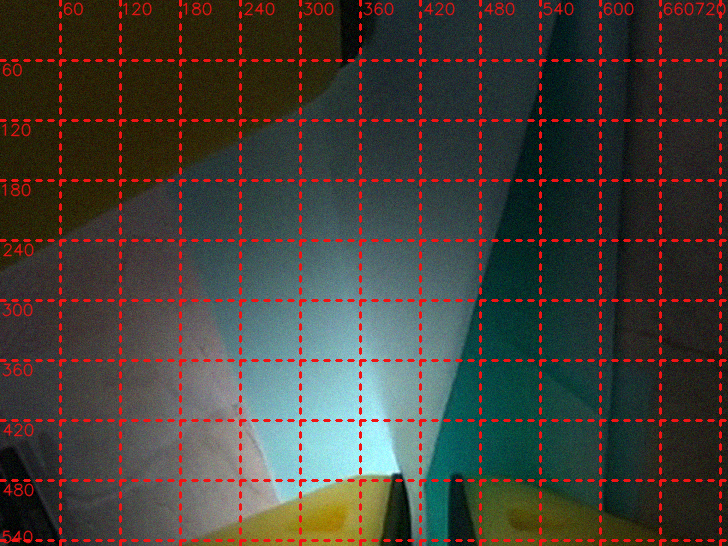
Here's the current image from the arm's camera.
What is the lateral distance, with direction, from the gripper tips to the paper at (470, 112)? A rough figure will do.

Right 4 mm.

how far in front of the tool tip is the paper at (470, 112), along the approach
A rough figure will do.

9 mm.

